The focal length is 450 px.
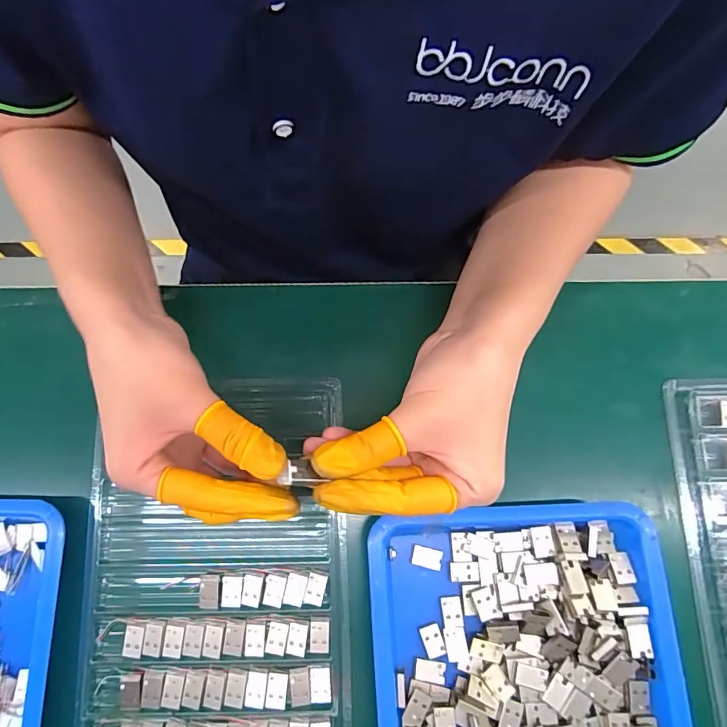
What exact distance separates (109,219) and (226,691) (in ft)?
0.977

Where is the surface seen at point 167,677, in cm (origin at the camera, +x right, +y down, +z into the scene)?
(-11.9, 19.0, 24.1)

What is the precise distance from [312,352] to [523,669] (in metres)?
0.243

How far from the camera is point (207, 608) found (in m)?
0.256

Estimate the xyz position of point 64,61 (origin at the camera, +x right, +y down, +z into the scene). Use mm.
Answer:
(-162, -160, 238)

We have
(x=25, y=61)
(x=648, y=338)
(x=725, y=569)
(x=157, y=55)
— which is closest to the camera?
(x=157, y=55)

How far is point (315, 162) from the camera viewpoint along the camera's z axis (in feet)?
0.840

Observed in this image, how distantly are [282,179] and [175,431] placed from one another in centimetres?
15.9

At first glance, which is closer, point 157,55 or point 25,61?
point 157,55

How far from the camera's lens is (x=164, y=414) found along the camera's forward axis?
0.196m

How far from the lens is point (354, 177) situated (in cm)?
26.7

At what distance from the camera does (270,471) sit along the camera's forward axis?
0.189 meters

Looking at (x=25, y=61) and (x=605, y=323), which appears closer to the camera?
(x=25, y=61)

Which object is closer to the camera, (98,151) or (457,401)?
(457,401)

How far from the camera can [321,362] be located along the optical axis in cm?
33.8

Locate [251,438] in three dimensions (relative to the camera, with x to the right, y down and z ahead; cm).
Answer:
(-5.2, 3.5, 19.6)

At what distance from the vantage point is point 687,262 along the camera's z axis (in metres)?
1.305

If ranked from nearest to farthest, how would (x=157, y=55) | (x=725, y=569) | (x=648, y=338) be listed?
(x=157, y=55)
(x=725, y=569)
(x=648, y=338)

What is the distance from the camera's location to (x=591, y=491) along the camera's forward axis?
31.4cm

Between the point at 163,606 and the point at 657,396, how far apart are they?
14.12 inches

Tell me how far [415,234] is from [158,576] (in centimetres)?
28.8

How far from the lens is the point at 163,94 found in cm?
23.4

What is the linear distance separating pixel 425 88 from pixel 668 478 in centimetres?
28.5
